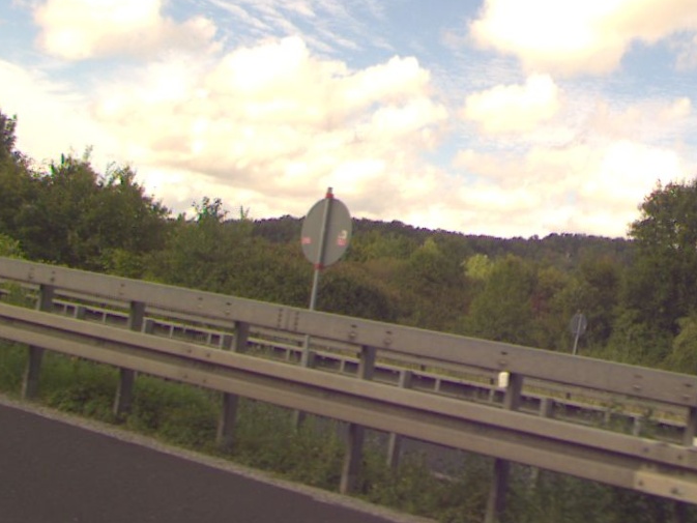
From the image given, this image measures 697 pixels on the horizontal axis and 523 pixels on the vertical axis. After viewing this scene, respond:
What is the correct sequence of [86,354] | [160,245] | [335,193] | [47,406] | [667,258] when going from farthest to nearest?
[667,258] → [160,245] → [335,193] → [47,406] → [86,354]

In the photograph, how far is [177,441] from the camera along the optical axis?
878 centimetres

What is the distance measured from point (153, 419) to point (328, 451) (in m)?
1.73

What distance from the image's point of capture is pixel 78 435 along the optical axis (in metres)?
7.96

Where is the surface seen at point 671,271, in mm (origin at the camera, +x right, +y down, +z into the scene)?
(16220, 496, 49471)

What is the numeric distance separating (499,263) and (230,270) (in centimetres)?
2920

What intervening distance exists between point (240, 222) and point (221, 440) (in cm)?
3422

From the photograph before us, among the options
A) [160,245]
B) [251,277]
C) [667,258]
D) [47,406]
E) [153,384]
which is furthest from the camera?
[667,258]

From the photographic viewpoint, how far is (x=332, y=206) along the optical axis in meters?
11.5

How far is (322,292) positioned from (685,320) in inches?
899

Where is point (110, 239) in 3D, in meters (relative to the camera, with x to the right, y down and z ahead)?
(-9.52, -0.84, 44.01)

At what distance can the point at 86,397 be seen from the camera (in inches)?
388

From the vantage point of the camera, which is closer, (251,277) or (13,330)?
(13,330)

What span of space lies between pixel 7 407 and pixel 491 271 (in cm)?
5202

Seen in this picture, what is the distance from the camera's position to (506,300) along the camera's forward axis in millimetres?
59189

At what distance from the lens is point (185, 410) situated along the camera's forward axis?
9185mm

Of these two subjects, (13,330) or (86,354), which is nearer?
(86,354)

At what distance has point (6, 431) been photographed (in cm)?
772

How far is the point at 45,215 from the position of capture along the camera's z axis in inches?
1687

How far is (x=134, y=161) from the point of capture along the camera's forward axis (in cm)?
4772

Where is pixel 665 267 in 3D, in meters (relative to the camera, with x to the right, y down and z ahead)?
(15.94, 0.30, 49.62)

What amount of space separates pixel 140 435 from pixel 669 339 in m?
45.6

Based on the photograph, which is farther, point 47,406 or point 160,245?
point 160,245
